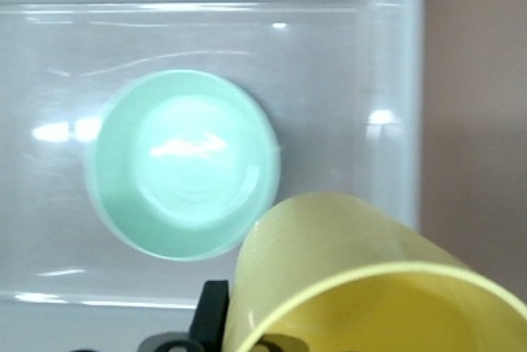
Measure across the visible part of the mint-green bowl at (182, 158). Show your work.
Physical size ~ 12.8 cm
Opposite edges: (150, 252), (219, 78)
Apparent size = sqrt((219 - 150)**2 + (252 - 78)**2) = 187 px
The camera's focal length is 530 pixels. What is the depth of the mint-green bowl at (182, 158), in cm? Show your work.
Distance = focal length * physical size / apparent size = 530 * 12.8 / 187 = 36.3 cm
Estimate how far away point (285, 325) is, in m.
0.20
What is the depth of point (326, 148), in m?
0.37
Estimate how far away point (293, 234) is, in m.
0.15
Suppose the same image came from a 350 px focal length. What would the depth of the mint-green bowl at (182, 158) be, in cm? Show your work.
Distance = focal length * physical size / apparent size = 350 * 12.8 / 187 = 24.0 cm
